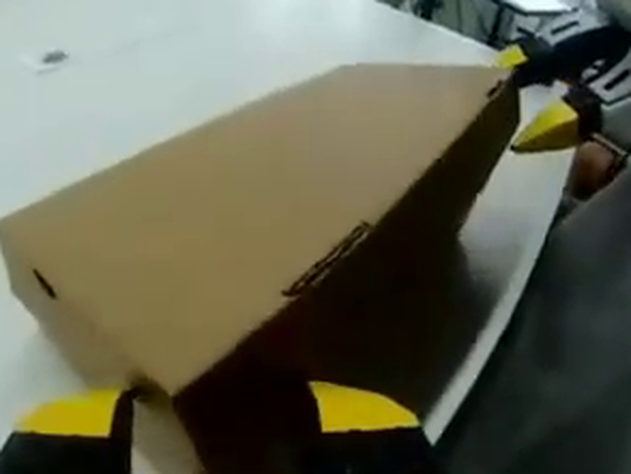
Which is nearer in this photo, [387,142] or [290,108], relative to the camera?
[387,142]

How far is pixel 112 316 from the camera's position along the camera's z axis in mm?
117

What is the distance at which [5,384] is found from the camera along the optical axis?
20.9 centimetres

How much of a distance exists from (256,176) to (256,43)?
510mm

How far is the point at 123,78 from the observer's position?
48.3 centimetres

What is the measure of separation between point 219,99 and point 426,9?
870 mm

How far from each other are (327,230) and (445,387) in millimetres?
184

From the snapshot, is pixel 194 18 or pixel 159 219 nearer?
pixel 159 219

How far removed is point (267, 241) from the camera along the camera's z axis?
0.456 feet

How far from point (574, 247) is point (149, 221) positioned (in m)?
0.377

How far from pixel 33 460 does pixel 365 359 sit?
0.233 metres

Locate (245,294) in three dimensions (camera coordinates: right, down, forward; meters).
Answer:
(-0.018, 0.015, 0.119)

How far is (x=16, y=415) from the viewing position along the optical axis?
199 millimetres

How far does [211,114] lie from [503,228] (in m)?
0.314

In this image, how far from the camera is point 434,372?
281 mm

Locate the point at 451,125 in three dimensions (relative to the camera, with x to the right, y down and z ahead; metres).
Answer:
(0.070, -0.053, 0.215)

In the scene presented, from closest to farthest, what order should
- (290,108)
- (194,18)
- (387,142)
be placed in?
(387,142)
(290,108)
(194,18)

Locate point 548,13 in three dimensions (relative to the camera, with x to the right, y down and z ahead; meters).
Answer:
(0.555, -0.469, 0.838)

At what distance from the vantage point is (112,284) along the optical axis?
0.420ft

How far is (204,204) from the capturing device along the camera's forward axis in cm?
16.1

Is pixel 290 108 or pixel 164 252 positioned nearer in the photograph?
pixel 164 252

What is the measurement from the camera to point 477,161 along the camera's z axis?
24.5 cm

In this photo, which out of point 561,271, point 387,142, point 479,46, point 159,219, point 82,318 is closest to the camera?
point 82,318
